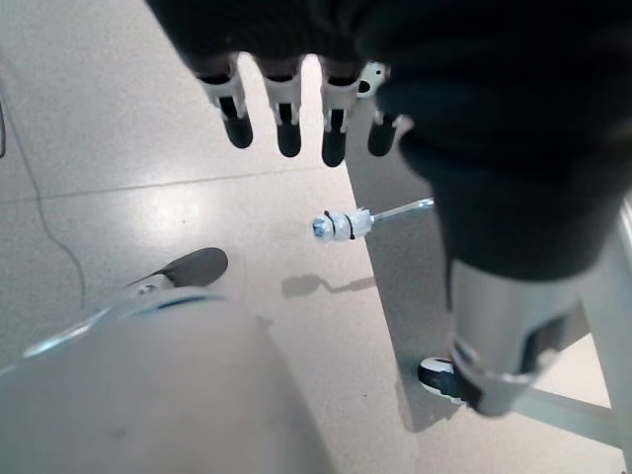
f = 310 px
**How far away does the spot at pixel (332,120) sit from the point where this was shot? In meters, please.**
0.180 m

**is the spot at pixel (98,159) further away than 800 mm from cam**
No

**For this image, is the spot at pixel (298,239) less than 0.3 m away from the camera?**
No

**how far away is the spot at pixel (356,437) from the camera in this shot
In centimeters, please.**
63.8 cm

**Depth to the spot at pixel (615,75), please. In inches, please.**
1.8 in

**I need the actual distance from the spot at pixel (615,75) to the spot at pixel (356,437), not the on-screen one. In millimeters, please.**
720 mm

